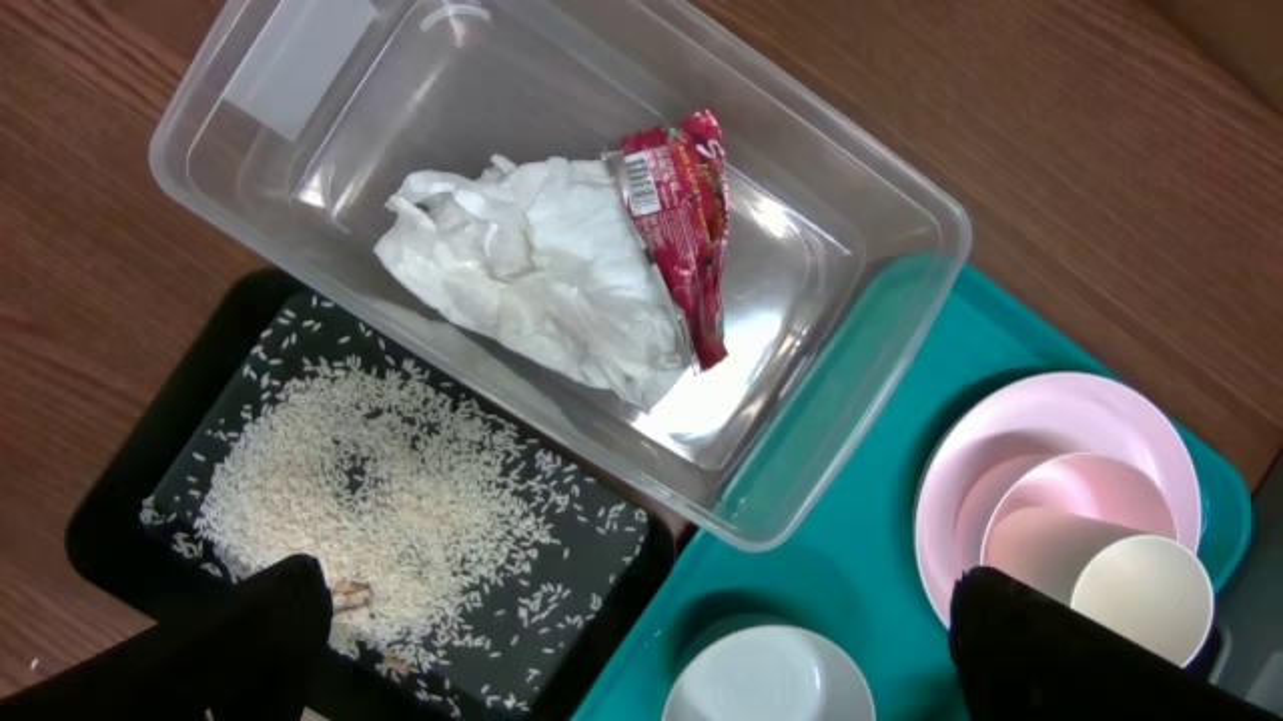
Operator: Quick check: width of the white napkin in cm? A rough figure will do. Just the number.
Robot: 15
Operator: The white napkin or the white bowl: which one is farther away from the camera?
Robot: white bowl
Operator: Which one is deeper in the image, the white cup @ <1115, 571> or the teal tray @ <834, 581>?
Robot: teal tray
